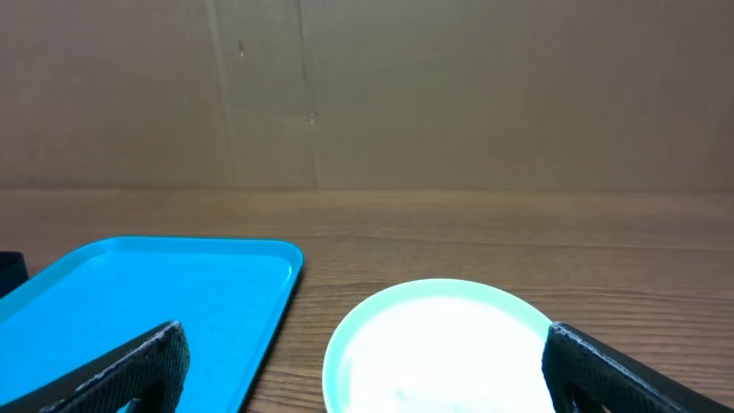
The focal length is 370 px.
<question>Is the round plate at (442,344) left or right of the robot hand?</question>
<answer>right</answer>
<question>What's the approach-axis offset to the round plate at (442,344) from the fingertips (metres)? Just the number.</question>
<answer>0.167</answer>
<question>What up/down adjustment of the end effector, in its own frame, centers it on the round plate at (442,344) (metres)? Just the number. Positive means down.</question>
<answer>0.169</answer>
